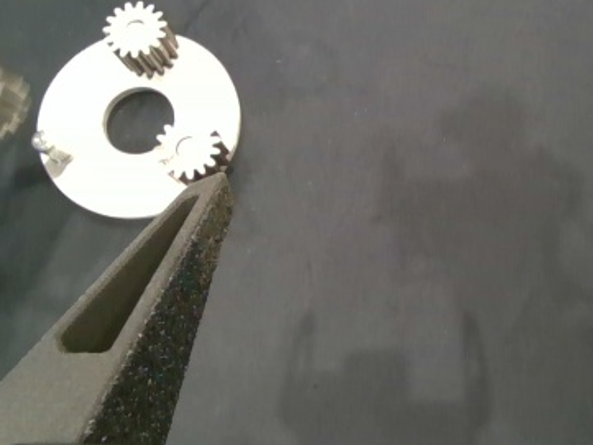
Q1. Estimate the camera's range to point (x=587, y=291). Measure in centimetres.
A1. 32.9 centimetres.

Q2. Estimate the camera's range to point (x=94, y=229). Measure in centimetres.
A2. 38.6 centimetres.

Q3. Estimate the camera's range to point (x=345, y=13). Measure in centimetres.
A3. 39.5 centimetres.

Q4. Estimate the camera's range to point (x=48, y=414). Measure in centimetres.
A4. 7.3 centimetres.

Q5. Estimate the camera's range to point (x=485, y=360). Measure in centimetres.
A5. 33.0 centimetres.

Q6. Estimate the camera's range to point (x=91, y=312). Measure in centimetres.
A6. 9.1 centimetres.

